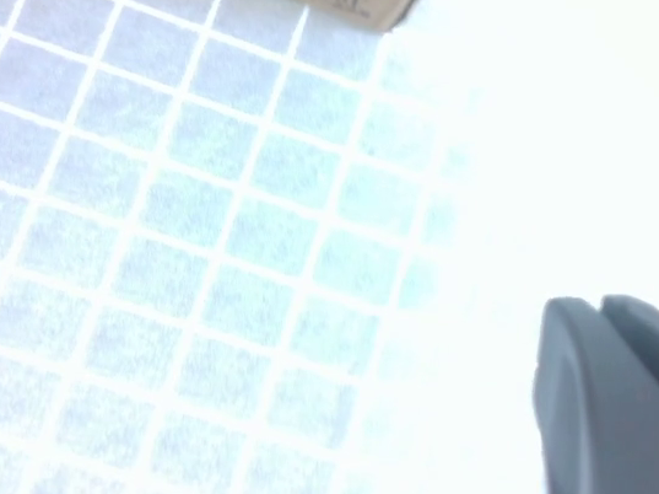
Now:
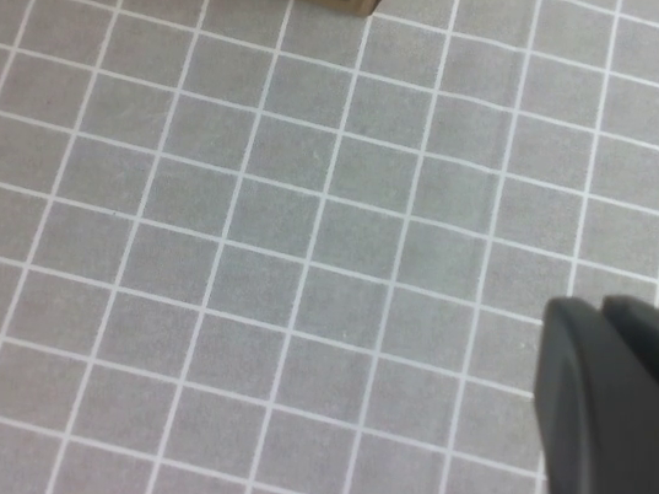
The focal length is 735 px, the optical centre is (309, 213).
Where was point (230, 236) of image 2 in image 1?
[224, 252]
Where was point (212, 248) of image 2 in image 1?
[205, 264]
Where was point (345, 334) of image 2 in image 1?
[335, 363]
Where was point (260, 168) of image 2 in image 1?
[261, 183]
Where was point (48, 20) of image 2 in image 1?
[46, 3]
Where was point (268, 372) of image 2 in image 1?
[254, 397]
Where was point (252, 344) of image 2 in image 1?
[239, 367]
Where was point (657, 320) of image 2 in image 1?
on the gripper
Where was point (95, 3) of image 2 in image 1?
out of view
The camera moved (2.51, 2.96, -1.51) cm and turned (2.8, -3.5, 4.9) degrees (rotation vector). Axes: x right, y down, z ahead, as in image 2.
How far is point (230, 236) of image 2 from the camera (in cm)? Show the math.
Match in image 1: (224, 252)
Lens distortion: small
With the camera's turn undone = (224, 252) rotated by (-2.8, 3.5, -4.9) degrees = (274, 293)
Parallax in y = 293 - 236 = 57 px
Pixels from centre = 293 - 213 = 80 px
Depth = (focal length * move down - pixels from centre * move ahead) / parallax = (735 * 2.96 - 80 * (-1.51)) / 57 = (2175.6 - (-120.8)) / 57 = 2296.4 / 57 = 40.3 cm
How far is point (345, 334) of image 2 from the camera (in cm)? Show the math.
Match in image 1: (335, 363)
Lens distortion: small
With the camera's turn undone = (335, 363) rotated by (-2.8, 3.5, -4.9) degrees = (395, 397)
Parallax in y = 397 - 334 = 63 px
Pixels from centre = 397 - 213 = 184 px
Depth = (focal length * move down - pixels from centre * move ahead) / parallax = (735 * 2.96 - 184 * (-1.51)) / 63 = (2175.6 - (-277.84)) / 63 = 2453.44 / 63 = 38.9 cm
